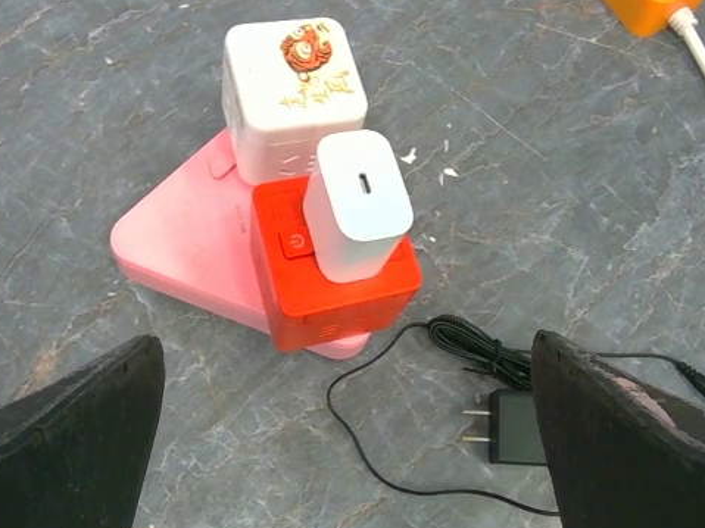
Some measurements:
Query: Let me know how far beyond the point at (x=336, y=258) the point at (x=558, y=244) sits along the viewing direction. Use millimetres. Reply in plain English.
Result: The gap is 117mm.
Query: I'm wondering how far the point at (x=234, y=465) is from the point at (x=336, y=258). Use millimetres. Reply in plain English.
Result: Looks like 145mm.
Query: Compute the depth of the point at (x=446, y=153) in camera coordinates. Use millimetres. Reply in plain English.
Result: Around 368mm.
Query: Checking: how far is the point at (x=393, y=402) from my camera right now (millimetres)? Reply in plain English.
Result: Maybe 326mm.
